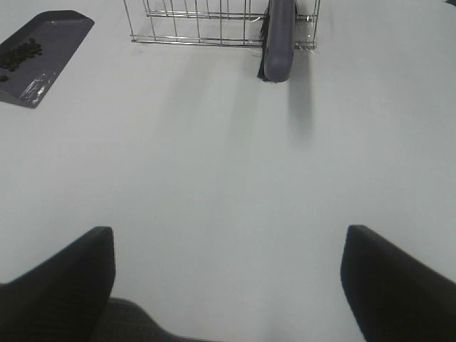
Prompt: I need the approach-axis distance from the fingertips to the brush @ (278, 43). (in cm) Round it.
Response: 27cm

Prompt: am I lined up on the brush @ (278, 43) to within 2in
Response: No

